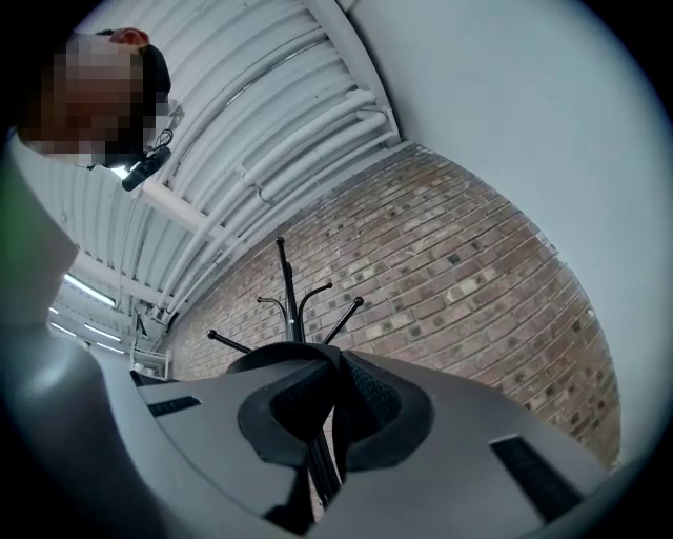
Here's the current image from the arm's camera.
Q: What's farther from the viewpoint: the surface at x=216, y=221 or the coat rack at x=290, y=306?
A: the surface at x=216, y=221
Q: depth from camera for the surface at x=230, y=266
Report lengths in cm. A rough figure will do.
A: around 143 cm
Q: depth of the surface at x=218, y=310 relative to the surface at x=288, y=158, how much more
Report lengths in cm. A rough figure will do.
A: around 33 cm
